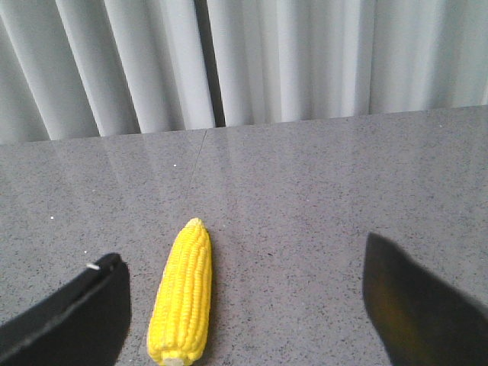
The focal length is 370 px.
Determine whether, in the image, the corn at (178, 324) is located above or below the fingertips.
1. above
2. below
2.
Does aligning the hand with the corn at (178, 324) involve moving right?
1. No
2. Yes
1.
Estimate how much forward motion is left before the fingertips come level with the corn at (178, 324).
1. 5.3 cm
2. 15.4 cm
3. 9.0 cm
2.
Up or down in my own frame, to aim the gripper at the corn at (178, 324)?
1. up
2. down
2.
